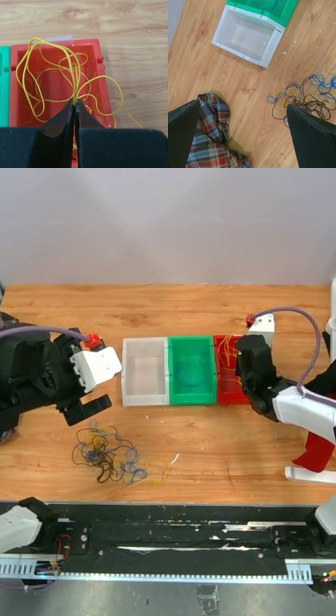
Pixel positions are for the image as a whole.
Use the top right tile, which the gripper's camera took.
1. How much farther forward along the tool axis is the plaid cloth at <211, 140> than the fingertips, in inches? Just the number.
3.4
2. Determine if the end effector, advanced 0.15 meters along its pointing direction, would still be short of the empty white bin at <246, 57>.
Yes
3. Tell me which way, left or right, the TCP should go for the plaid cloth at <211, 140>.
left
